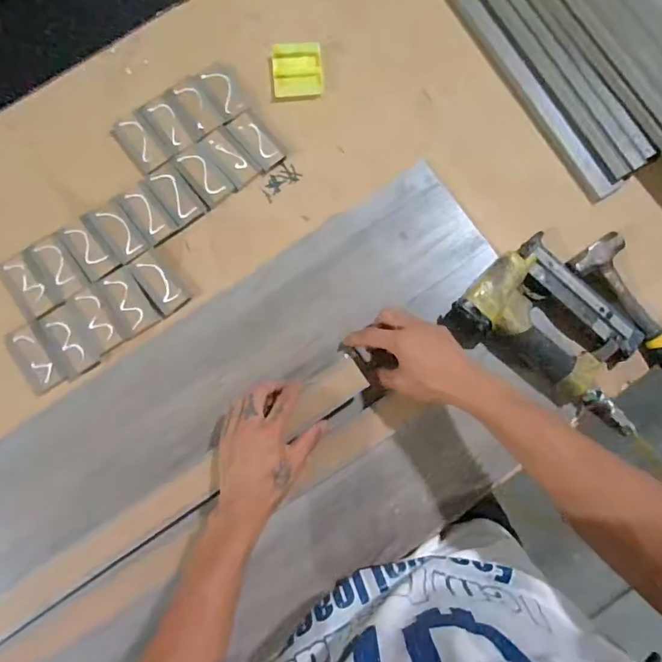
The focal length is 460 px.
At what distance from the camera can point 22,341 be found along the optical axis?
533mm

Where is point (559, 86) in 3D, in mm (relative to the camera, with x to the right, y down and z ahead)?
(294, -314, 587)

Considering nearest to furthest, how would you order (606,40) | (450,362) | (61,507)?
(450,362)
(61,507)
(606,40)

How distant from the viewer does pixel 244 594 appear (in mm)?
481

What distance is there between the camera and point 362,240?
1.937 feet

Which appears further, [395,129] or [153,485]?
[395,129]

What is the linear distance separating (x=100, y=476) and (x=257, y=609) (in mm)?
224

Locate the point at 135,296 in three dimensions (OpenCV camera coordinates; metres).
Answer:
(-0.235, -0.041, 0.547)

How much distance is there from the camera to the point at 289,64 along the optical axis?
0.60 metres

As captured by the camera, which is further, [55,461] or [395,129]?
[395,129]

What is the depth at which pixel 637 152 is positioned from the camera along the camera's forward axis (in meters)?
0.58

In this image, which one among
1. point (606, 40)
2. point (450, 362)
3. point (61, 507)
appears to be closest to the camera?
point (450, 362)

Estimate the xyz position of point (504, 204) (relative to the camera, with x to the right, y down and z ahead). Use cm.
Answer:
(22.7, -16.5, 59.8)

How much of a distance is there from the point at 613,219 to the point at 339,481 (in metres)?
0.48

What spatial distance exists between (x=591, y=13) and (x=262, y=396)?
0.62 meters

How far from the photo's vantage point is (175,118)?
0.58 meters

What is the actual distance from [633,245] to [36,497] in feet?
2.54

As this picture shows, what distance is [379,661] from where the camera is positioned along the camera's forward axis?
310 millimetres

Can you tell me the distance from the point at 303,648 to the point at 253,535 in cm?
10.2

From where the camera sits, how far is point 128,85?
60.4 cm

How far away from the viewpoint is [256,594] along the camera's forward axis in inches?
19.10

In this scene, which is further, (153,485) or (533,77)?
(533,77)

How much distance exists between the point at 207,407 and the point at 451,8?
618 millimetres
